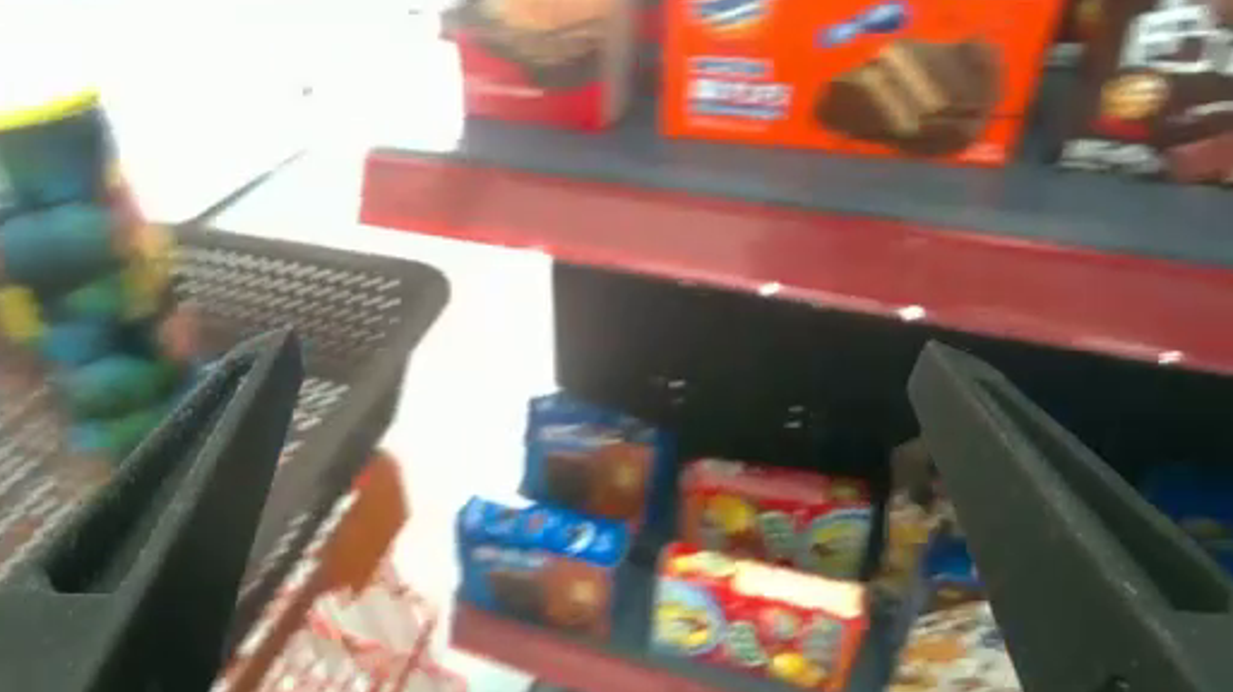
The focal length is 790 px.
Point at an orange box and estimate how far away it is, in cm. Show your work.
Pixel: (876, 61)
Edge pixels: (664, 66), (1041, 66)
Size in pixels = 1041 - 664 = 377 px
Real size ≈ 17.9 cm
Distance = focal length * real size / size in pixels = 790 * 17.9 / 377 = 37.5 cm
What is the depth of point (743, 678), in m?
0.635
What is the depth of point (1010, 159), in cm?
40.4
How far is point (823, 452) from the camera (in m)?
0.731
